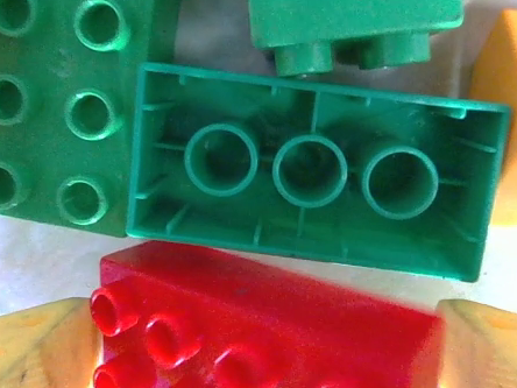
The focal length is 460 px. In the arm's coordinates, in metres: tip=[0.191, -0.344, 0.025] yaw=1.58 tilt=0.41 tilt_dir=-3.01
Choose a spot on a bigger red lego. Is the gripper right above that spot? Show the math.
Bigger red lego: at (221, 341)
Going straight down, the gripper lands at: (264, 293)
Offset right in the image ≈ -0.006 m
Offset up in the image ≈ -0.001 m
Image right, in the arm's axes = (cos(yaw), sin(yaw)) = (cos(1.58), sin(1.58)) = (-0.009, 1.000)
Image up, in the arm's axes = (-sin(yaw), cos(yaw)) = (-1.000, -0.009)
Move = offset right × image right + offset up × image up = -0.006 × (-0.009, 1.000) + (-0.001) × (-1.000, -0.009) = (0.001, -0.006) m
New position = tip + move = (0.191, -0.344) + (0.001, -0.006) = (0.192, -0.350) m
Length of the move = √(0.001² + (-0.006)²) = 0.006 m
Lined up (within 0.02 m)? 0.006 < 0.02, so yes
